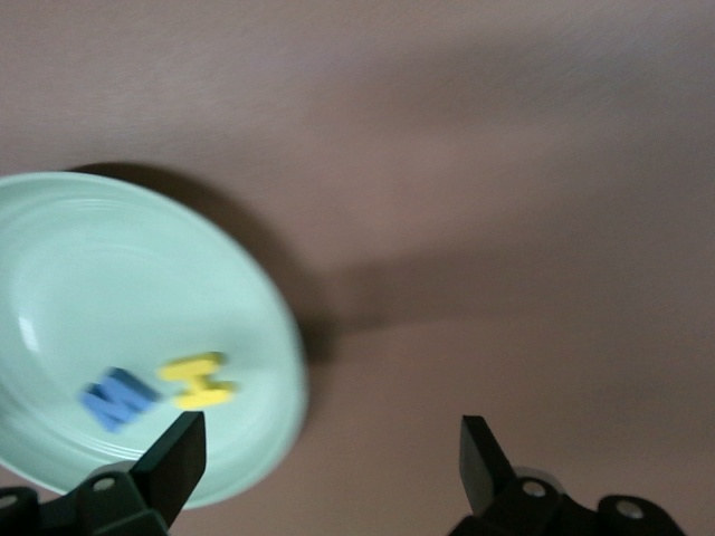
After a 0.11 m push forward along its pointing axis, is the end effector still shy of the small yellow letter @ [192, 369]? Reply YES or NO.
NO

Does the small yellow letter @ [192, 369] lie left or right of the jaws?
left

